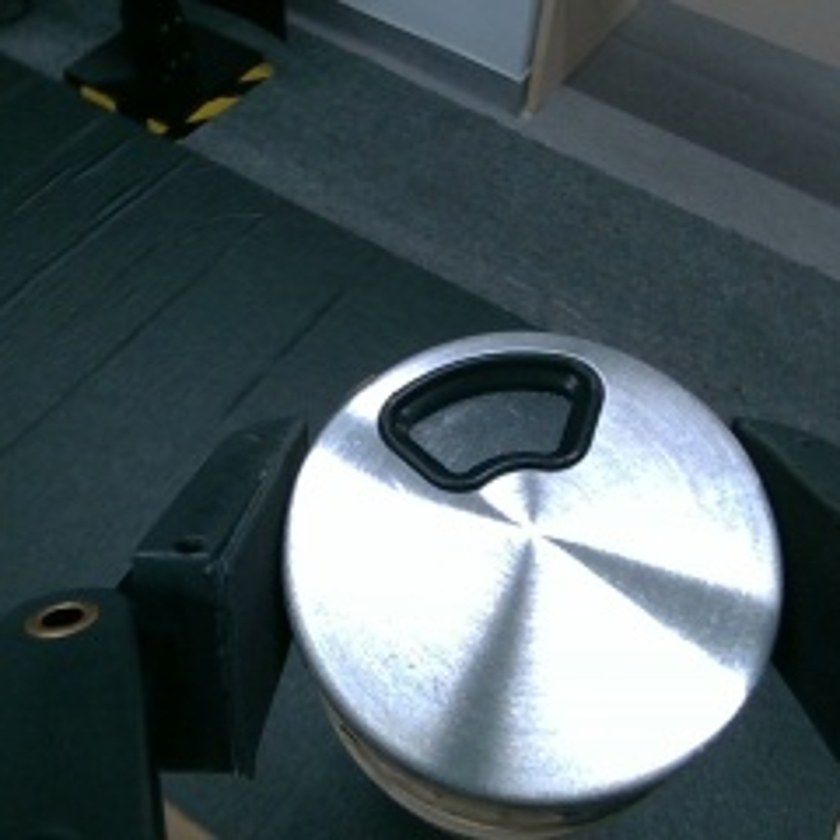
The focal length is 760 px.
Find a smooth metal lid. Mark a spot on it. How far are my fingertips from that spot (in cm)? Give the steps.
Where the fingertips would meet: pixel (510, 464), depth: about 11.2 cm
Smooth metal lid: pixel (537, 607), depth: about 8.0 cm
Ahead = object depth - fingertip depth = 8.0 - 11.2 = -3.2 cm
Right of the fingertips: about 0.0 cm
Down from the fingertips: about 1.3 cm
Straight-line distance = sqrt(ahead^2 + right^2 + down^2) = sqrt((-3.2)^2 + 0.0^2 + 1.3^2) = 3.5 cm
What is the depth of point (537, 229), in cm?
169.3
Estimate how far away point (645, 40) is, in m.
2.135
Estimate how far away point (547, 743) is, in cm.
7.3
